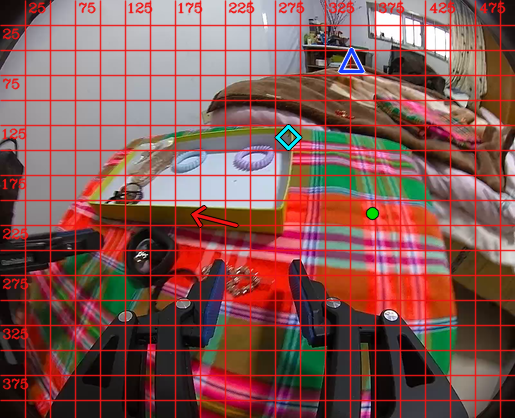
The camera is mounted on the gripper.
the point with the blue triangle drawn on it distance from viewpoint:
146 cm
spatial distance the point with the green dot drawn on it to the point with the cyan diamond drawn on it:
15 cm
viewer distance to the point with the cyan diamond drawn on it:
25 cm
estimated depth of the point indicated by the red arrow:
17 cm
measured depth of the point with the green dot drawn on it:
17 cm
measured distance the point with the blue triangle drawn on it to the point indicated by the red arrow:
239 cm
